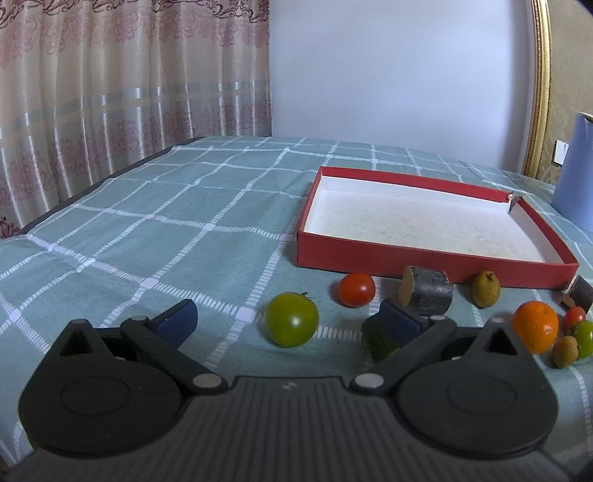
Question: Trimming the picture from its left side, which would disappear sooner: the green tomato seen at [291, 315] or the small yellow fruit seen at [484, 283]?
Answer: the green tomato

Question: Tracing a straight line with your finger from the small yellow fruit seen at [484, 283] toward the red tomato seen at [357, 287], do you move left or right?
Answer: left

